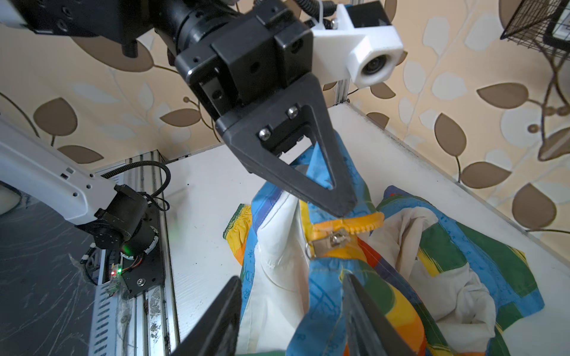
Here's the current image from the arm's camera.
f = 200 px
The side of the gripper that the orange zipper tape at 365,220 is on is the right.
The straight-line distance between the gripper tips and the metal slider at 331,242 is 41 millimeters.
The remaining forward travel before the fingers are even with the orange zipper tape at 365,220 is 40 millimeters.
